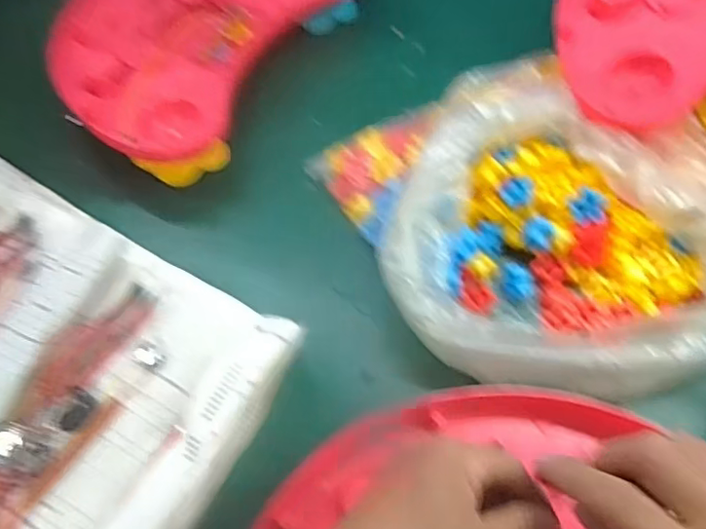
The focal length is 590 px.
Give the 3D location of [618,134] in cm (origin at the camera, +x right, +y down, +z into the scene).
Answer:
(20.1, -9.6, 45.4)

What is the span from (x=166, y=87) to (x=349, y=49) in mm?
187

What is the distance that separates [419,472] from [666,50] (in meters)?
0.42

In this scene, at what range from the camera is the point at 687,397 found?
1.478 feet

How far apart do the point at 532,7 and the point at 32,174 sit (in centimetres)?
51.2

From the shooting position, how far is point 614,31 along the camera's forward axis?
501mm

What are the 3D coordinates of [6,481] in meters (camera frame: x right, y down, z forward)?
(-0.220, 0.138, 0.363)

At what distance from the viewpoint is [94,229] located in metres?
0.47

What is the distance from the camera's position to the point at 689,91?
475 millimetres

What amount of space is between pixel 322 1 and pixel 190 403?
1.429ft

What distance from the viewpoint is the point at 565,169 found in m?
0.47

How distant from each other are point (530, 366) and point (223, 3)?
18.19 inches

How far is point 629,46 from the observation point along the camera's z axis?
1.625 feet

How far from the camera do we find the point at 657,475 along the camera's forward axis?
0.25m

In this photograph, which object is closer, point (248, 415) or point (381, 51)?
point (248, 415)

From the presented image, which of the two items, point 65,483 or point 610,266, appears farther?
point 610,266

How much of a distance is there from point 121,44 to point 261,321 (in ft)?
1.05

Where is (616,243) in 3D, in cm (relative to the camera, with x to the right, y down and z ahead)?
(20.1, -1.5, 45.1)

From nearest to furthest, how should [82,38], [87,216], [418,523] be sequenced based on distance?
[418,523]
[87,216]
[82,38]

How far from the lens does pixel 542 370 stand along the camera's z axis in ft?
1.27

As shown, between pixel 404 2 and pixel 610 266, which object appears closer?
pixel 610 266

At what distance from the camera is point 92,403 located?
39.6 cm

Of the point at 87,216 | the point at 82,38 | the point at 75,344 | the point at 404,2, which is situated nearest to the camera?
the point at 75,344
